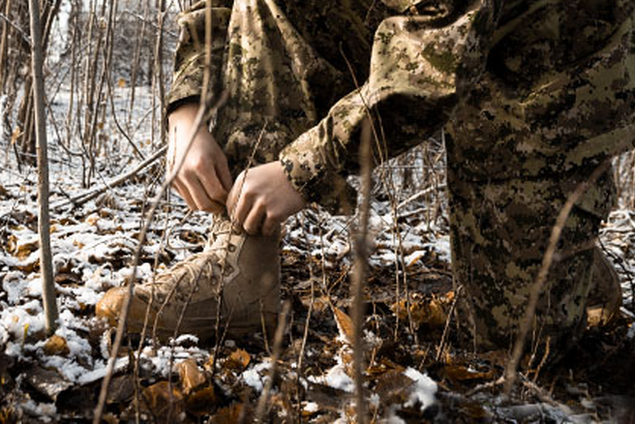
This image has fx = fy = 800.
- Distance of the tan combat boot at column 207, row 291 from camera < 2.3m? Yes or no?
- Yes
- Which sits in front relative to the camera, pixel column 435, row 66 or the camouflage trousers?
- That's pixel column 435, row 66.
- Give me the depth of pixel column 549, row 111.
- Pixel column 549, row 111 sits about 1.37m away.
- Which of these is closer to the viewer: pixel column 477, row 216 or pixel column 50, row 339?
- It's pixel column 50, row 339.
- Judging from the image, how far is the tan combat boot at column 207, row 291 from the camouflage trousers at column 483, row 210?
- Best guess: 0.51m.
- Estimate how far pixel column 435, row 66 lies from pixel column 477, row 216 in the physical scene.
- That's roughly 0.42m.
